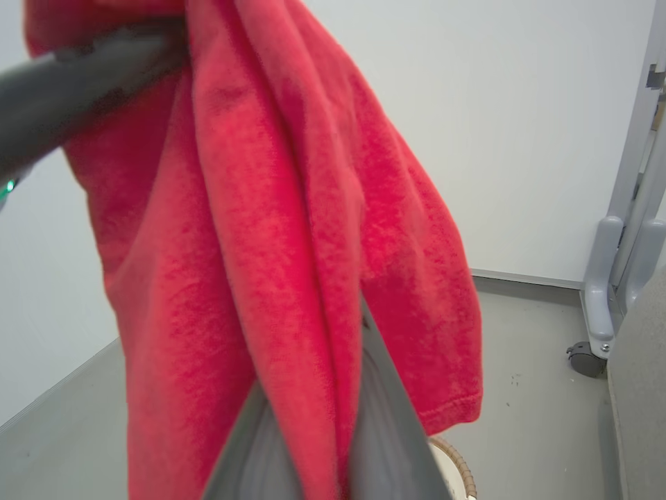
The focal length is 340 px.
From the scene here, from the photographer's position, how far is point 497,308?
2.668ft

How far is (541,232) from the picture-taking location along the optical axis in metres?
0.729

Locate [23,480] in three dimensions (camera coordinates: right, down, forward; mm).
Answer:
(-574, 429, 568)

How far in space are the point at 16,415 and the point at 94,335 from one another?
229 mm

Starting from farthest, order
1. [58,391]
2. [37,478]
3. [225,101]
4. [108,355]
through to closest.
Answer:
1. [108,355]
2. [58,391]
3. [37,478]
4. [225,101]

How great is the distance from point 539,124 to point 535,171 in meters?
0.088

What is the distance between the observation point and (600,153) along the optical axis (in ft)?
2.035

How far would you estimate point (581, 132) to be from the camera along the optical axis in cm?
61.9

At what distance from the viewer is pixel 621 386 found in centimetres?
45.0

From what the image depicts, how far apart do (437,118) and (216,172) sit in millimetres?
722

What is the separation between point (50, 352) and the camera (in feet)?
2.131

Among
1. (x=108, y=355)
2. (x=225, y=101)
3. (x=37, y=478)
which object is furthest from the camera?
(x=108, y=355)

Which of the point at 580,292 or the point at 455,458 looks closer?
the point at 455,458

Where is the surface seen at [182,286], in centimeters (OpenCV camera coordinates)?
(-3.6, 0.9, 7.9)

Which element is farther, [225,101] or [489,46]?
[489,46]

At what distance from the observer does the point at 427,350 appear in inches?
4.61

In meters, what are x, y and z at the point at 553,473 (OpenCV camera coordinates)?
(0.323, 0.327, 0.501)

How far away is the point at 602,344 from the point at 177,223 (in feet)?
2.511

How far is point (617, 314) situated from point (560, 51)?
19.18 inches

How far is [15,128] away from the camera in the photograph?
0.200 ft

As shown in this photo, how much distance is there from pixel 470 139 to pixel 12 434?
1135 mm

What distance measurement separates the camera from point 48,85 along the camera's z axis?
0.064 metres

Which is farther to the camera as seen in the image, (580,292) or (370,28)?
(580,292)
